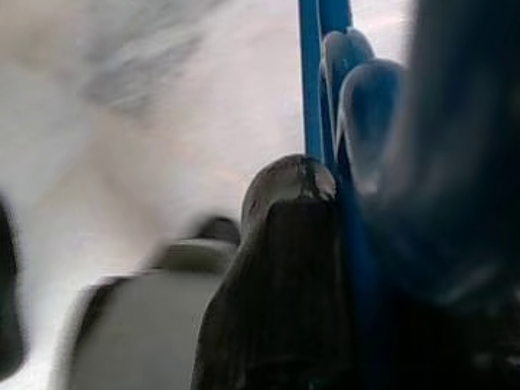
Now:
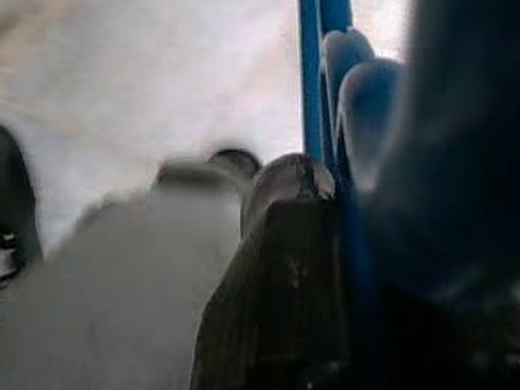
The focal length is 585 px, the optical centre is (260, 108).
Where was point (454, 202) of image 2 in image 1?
on the gripper
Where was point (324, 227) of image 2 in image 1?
on the gripper
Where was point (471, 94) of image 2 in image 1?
on the gripper
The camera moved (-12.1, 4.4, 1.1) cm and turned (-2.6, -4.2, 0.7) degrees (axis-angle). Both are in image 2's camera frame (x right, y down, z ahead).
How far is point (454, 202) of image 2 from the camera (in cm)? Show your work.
Match in image 1: it moves with the camera, so can't triangulate
Depth by eye ≈ 8.0 cm
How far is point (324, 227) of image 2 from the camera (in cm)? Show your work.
Match in image 1: it moves with the camera, so can't triangulate
Depth by eye ≈ 7.7 cm
